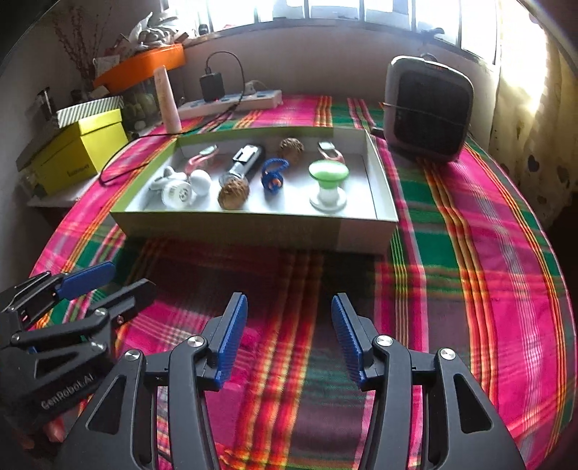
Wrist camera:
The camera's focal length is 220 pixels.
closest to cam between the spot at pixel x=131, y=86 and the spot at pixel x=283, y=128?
The spot at pixel x=283, y=128
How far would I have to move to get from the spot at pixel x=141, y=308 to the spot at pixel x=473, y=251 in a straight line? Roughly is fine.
262 millimeters
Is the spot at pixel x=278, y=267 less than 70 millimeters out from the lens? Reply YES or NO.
NO
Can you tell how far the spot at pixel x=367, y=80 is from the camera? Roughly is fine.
430 millimeters
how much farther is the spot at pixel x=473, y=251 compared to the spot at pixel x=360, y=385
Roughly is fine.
82 millimeters
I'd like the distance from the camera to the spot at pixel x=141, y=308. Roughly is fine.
115 millimeters
